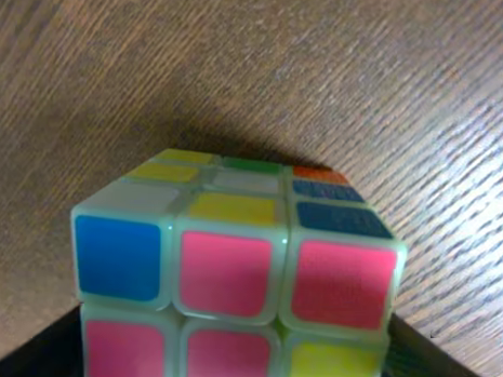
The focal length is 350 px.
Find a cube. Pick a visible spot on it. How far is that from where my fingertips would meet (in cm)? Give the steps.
Where the fingertips would meet: at (218, 314), depth ≈ 9.5 cm
Cube: at (228, 352), depth ≈ 6.6 cm
Forward = object depth − fingertip depth = 6.6 − 9.5 = -2.9 cm
Right of the fingertips ≈ 0.2 cm
Down from the fingertips ≈ -0.3 cm
Straight-line distance = √(forward² + right² + down²) = √((-2.9)² + 0.2² + (-0.3)²) = 2.9 cm
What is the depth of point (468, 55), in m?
0.098
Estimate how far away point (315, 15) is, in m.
0.099
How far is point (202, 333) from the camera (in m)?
0.065
